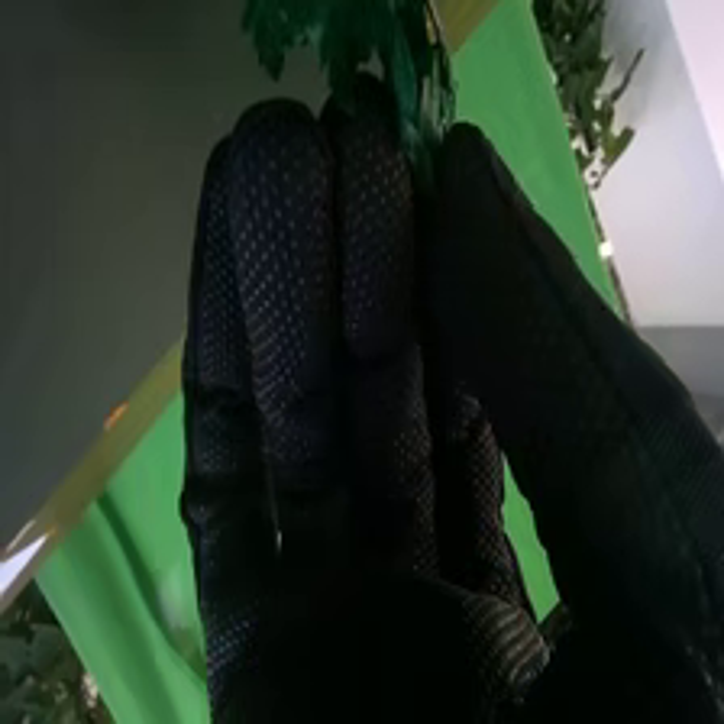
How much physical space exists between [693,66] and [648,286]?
82.7 cm

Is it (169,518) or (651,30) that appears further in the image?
(651,30)

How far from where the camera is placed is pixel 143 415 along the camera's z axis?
0.381m

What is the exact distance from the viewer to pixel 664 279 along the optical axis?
2.598m

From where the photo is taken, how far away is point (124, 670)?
1.295 metres

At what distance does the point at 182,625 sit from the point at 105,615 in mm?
267

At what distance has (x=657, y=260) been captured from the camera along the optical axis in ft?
8.490

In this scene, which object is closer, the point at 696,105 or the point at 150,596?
the point at 150,596

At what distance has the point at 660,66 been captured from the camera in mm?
2342

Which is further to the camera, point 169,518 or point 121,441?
point 169,518

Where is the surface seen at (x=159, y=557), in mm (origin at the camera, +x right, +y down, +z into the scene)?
(-744, 403, 1312)

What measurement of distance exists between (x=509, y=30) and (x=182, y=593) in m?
1.601

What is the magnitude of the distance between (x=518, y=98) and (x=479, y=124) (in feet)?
0.480

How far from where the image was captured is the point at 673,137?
237.8cm

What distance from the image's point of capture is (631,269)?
8.890ft

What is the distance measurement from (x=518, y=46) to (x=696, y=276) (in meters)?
2.147

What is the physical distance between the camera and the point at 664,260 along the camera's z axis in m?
2.564

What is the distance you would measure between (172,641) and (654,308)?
127.93 inches

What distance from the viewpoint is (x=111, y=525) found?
1299 millimetres

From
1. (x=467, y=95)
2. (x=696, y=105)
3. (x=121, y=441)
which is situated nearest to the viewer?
(x=121, y=441)

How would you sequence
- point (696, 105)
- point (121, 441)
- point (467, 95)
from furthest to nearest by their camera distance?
point (696, 105) → point (467, 95) → point (121, 441)

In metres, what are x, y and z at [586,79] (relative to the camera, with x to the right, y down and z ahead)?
(1.341, -0.959, 2.202)

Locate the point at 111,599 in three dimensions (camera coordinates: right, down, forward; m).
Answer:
(-0.909, 0.482, 1.293)
